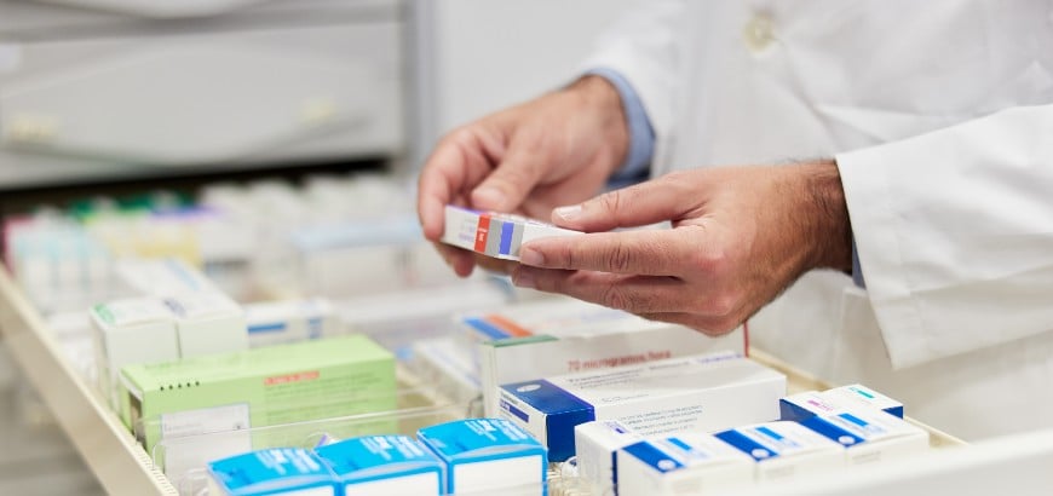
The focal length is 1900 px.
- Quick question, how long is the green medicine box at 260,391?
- About 13.4 centimetres, I think.
